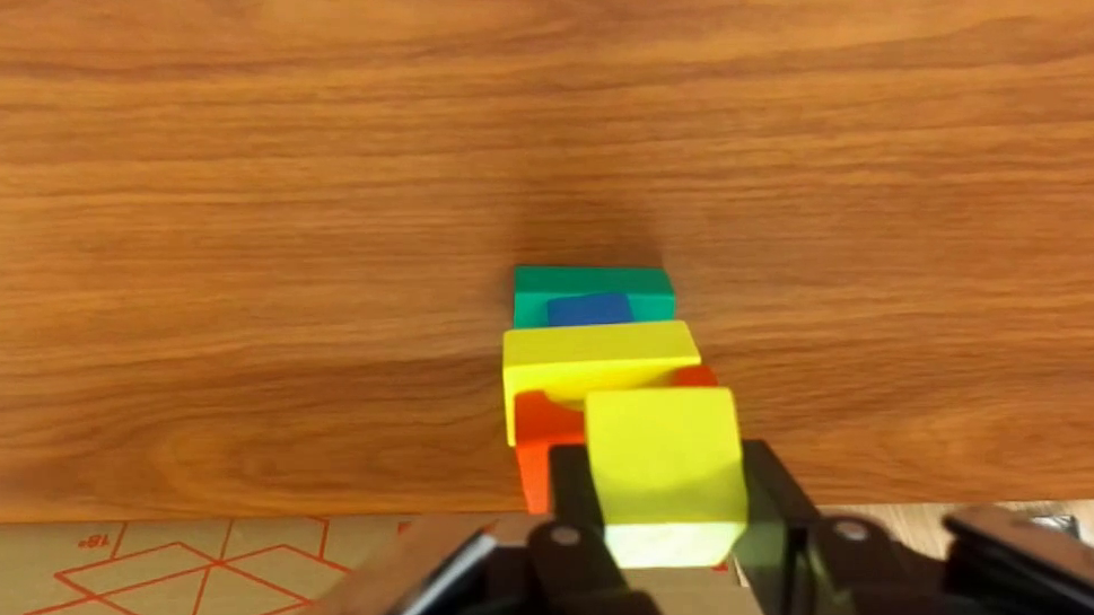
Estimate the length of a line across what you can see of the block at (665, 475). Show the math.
Actual span ≈ 3.6 cm
Edge pixels: (661, 388), (671, 565)
Apparent span = √((671 - 661)² + (565 - 388)²) = 177 px
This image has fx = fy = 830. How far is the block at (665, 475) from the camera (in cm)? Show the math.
Distance = focal length × actual span / apparent span = 830 × 3.6 / 177 = 16.9 cm
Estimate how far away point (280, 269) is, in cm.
33.1
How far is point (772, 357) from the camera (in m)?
0.350
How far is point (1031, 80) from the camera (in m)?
0.296
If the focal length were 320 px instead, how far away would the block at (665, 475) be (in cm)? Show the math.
Distance = focal length × actual span / apparent span = 320 × 3.6 / 177 = 6.5 cm
